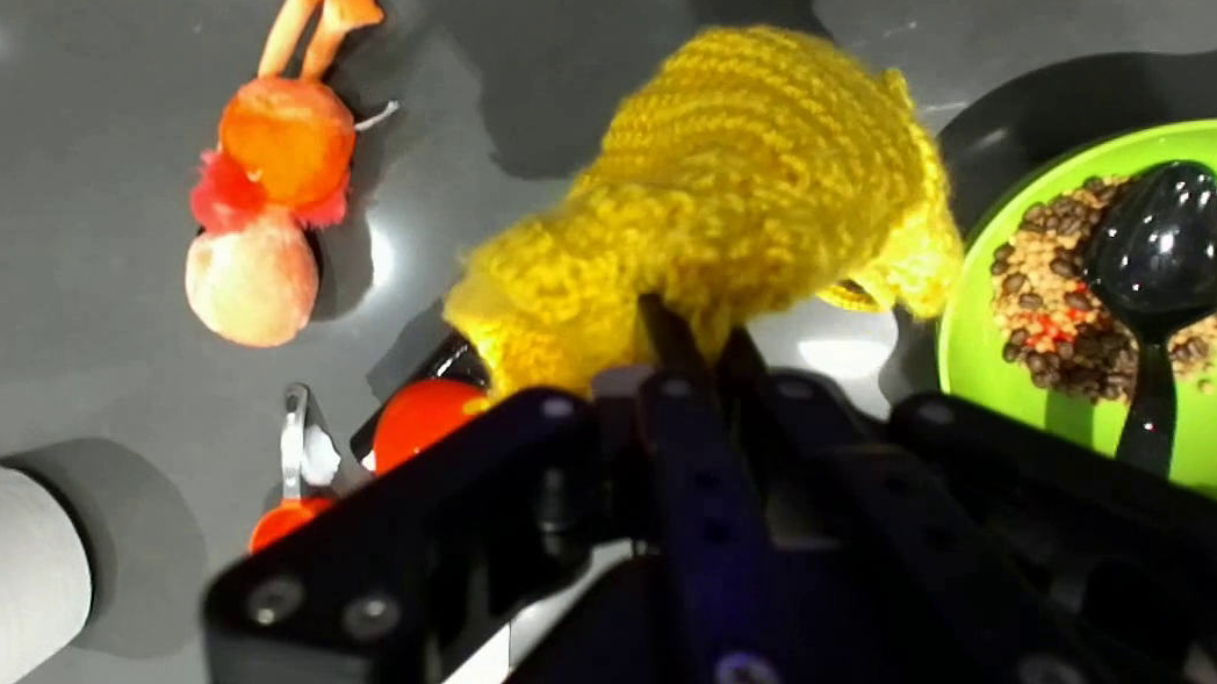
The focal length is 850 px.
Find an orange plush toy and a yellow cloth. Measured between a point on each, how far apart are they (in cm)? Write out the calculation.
Orange plush toy: at (275, 168), depth ≈ 47.4 cm
Yellow cloth: at (755, 198), depth ≈ 17.0 cm
Gap across the image ≈ 19.4 cm
Depth gap = 47.4 - 17.0 = 30.4 cm
Total distance = √(gap across the image² + depth gap²) = √(19.4² + 30.4²) = 36.1 cm
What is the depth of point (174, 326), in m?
0.615
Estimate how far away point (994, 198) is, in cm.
43.3
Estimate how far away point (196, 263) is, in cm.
51.1
